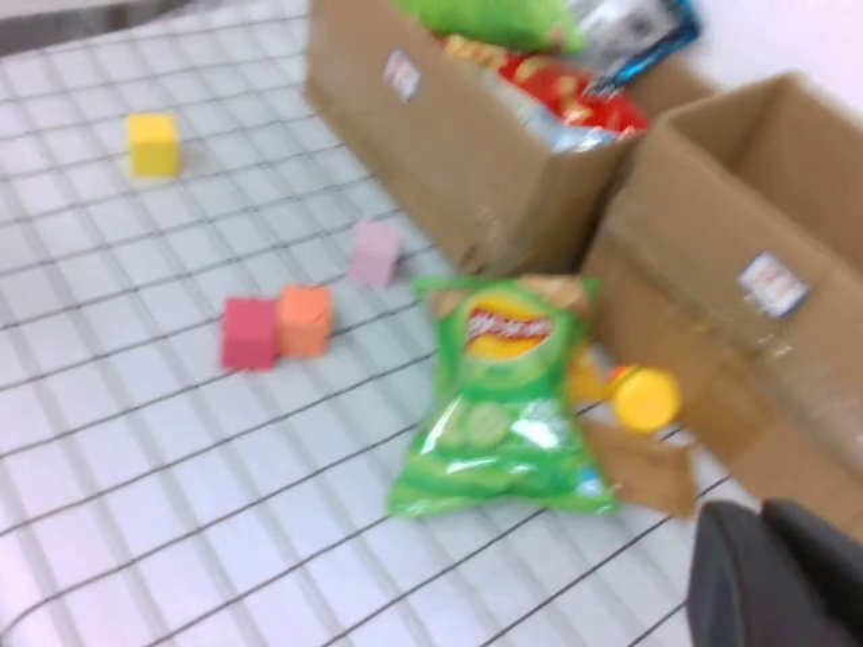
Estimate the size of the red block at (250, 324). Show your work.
True span ≈ 4.8 cm
Endpoints: (250, 298), (250, 368)
Span in pixels = 368 − 298 = 70 px
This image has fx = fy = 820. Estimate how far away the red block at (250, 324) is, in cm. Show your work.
Depth = focal length × true span / span in pixels = 820 × 4.8 / 70 = 56.2 cm
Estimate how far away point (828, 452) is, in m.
0.519
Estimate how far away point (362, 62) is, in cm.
67.2
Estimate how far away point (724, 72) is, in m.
0.680
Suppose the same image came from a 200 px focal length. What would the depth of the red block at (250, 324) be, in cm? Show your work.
Depth = focal length × true span / span in pixels = 200 × 4.8 / 70 = 13.7 cm
